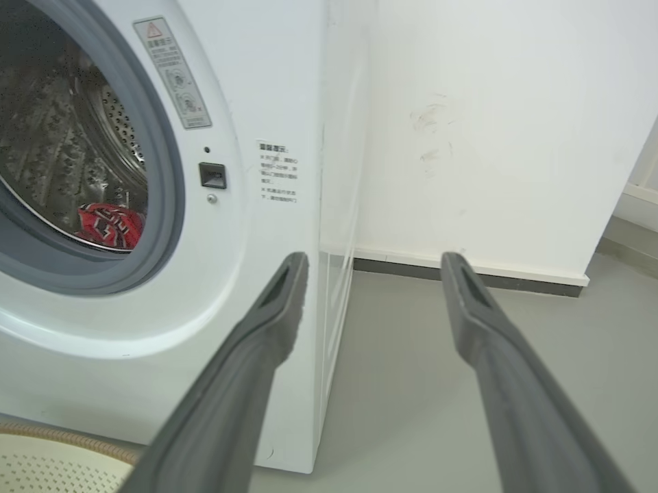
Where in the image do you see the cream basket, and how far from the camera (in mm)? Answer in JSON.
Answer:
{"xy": [15, 461], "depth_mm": 473}

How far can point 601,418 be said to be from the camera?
60.3 centimetres

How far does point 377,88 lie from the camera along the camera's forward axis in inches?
31.61

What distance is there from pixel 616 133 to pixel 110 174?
1.147 metres

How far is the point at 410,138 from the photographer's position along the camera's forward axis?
84.3 cm

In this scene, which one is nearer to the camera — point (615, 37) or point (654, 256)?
point (615, 37)

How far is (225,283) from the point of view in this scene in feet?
1.194

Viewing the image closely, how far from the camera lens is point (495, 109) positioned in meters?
0.766

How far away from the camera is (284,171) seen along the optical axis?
0.923ft

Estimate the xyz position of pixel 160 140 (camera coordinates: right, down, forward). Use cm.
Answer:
(-14.5, -9.3, 30.9)

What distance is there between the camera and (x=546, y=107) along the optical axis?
739 millimetres

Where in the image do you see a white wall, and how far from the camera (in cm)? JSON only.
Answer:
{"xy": [494, 123], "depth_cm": 78.2}

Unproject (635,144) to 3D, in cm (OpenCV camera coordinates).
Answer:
(75.1, -25.2, 73.4)

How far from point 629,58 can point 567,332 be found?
0.667 m

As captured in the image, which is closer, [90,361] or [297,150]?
[297,150]

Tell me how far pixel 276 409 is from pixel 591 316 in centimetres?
90.9

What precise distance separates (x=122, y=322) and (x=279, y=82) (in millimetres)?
363

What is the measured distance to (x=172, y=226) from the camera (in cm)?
35.5

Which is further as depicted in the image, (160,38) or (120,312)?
(120,312)
